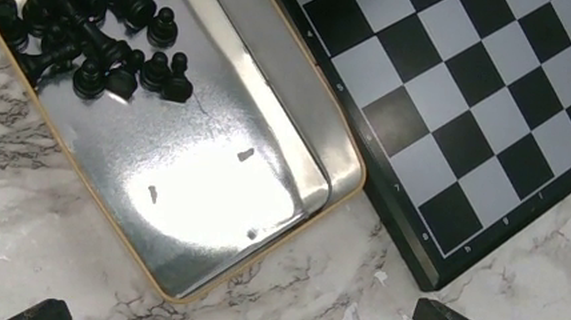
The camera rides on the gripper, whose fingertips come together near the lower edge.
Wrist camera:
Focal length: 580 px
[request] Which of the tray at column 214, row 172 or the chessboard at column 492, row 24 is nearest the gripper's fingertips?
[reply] The tray.
